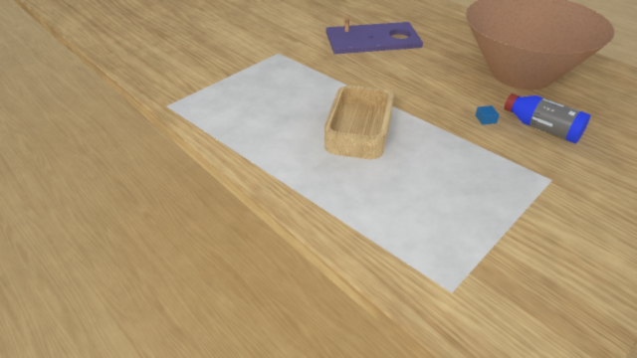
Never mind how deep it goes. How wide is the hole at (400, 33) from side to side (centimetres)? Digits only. 5
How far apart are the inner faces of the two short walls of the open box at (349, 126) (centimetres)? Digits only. 13
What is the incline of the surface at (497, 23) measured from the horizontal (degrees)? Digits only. 57
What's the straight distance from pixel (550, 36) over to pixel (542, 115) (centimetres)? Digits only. 28
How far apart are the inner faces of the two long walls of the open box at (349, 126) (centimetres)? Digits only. 8
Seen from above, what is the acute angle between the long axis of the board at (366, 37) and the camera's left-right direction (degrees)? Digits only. 8
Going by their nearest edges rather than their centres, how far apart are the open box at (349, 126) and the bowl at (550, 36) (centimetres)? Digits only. 19
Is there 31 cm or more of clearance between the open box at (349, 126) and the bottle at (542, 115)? No
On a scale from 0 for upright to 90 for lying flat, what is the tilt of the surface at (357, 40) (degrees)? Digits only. 90
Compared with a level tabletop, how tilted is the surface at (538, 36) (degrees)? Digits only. 57
